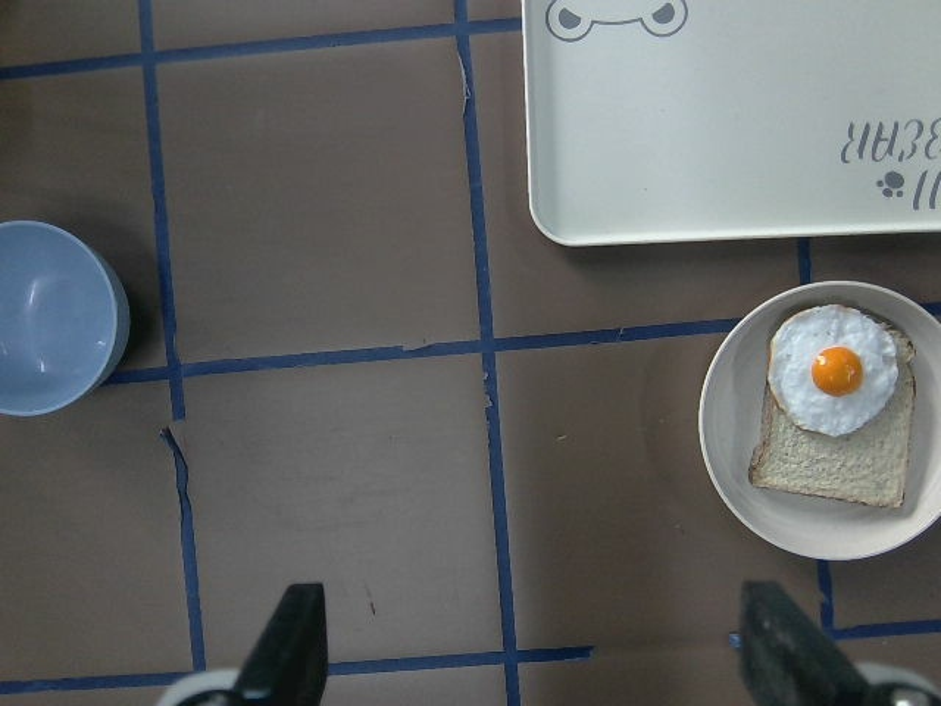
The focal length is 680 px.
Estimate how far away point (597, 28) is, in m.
0.51
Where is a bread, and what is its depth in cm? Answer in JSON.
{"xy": [860, 466], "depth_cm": 49.1}
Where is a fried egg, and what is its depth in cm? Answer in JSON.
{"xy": [831, 368], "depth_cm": 47.4}
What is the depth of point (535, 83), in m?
0.51
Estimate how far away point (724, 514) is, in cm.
51.4
